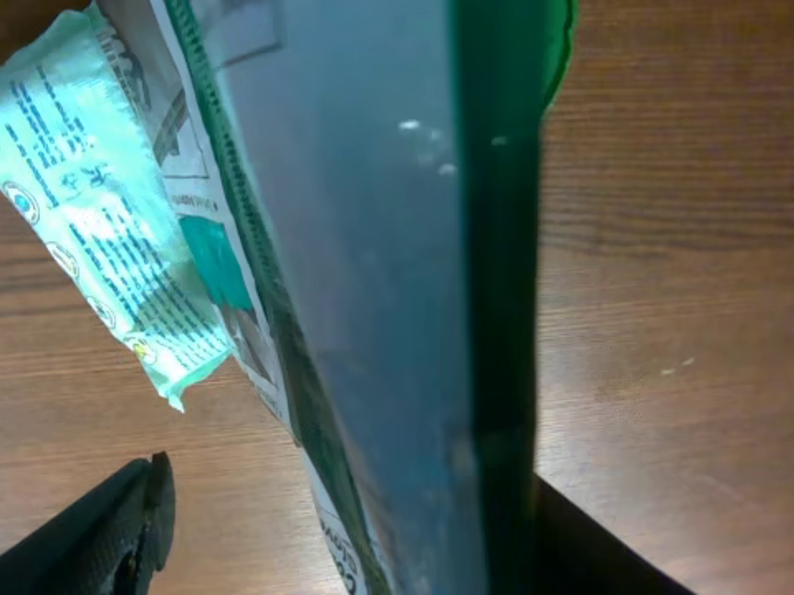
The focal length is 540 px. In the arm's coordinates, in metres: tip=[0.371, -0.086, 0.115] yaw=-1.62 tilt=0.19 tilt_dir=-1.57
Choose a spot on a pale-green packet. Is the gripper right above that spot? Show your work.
Pale-green packet: at (45, 121)
Going straight down, the gripper lands at: (263, 257)
Offset right in the picture ≈ -0.055 m
Offset up in the picture ≈ 0.056 m
Picture right, in the arm's axes = (cos(yaw), sin(yaw)) = (cos(-1.62), sin(-1.62)) = (-0.049, -0.999)
Picture up, in the arm's axes = (-sin(yaw), cos(yaw)) = (0.999, -0.049)
Move = offset right × picture right + offset up × picture up = -0.055 × (-0.049, -0.999) + 0.056 × (0.999, -0.049) = (0.059, 0.052) m
Target = tip + move = (0.371, -0.086) + (0.059, 0.052) = (0.430, -0.034) m
Distance to move = √(0.059² + 0.052²) = 0.079 m
Lined up (within 0.02 m)? 0.079 ≥ 0.02, so no
